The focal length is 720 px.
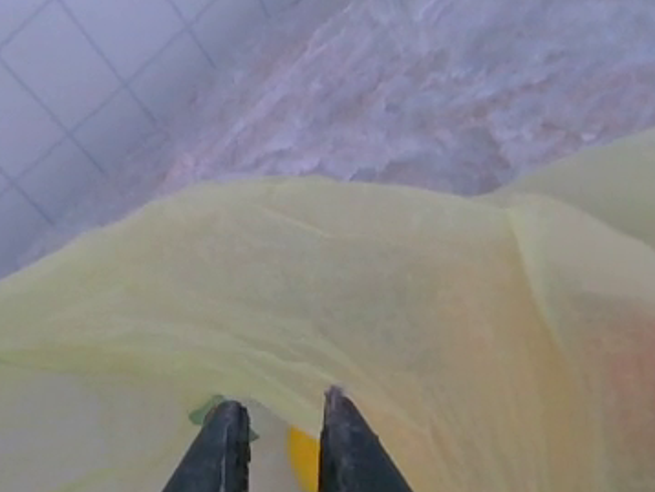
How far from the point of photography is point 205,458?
0.251ft

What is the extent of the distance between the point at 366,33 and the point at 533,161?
0.22 meters

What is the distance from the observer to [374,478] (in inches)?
2.88

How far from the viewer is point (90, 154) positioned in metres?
0.65

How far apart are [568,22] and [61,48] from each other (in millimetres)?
412

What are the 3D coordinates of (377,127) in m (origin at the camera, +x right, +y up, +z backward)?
(0.035, 0.084, -0.503)

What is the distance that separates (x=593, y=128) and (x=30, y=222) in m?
0.48

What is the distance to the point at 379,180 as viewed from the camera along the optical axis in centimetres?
46.8

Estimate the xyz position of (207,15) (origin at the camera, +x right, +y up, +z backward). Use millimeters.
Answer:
(-119, 229, -687)

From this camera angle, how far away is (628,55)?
44.7 centimetres

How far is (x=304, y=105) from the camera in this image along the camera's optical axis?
554 mm

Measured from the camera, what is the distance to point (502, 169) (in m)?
0.43

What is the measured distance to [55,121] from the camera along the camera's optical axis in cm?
61.9

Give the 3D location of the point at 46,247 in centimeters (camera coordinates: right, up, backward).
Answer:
(-23.2, -0.2, -57.7)

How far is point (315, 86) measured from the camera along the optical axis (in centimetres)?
56.3
